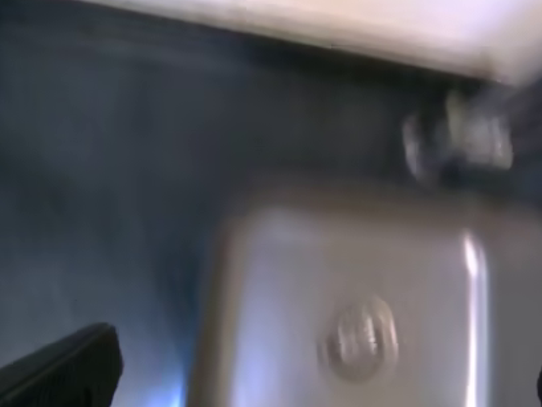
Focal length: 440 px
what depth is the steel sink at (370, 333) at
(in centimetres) 44.1
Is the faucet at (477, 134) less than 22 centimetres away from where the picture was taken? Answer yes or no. No.
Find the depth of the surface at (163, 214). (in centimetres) 44.2
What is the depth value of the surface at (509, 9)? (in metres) 0.366
